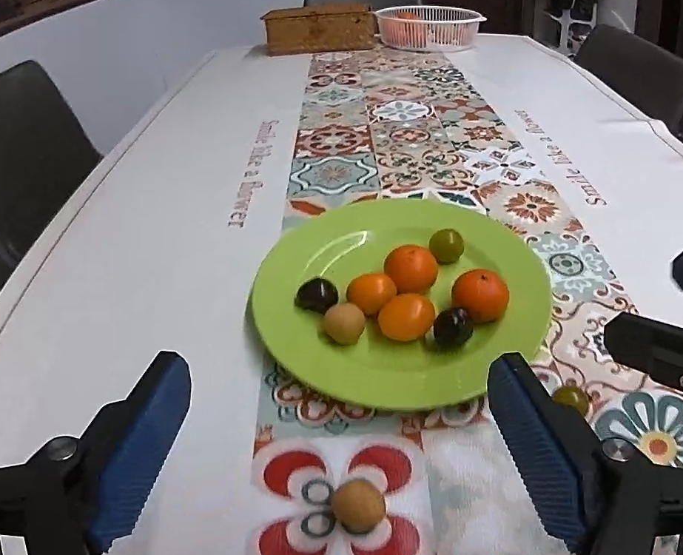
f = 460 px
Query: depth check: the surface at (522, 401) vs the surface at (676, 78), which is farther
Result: surface at (676, 78)
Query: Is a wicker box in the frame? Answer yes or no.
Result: yes
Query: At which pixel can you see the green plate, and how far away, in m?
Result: (522, 327), 0.288 m
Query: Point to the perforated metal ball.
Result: not visible
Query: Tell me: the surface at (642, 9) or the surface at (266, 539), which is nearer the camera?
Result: surface at (266, 539)
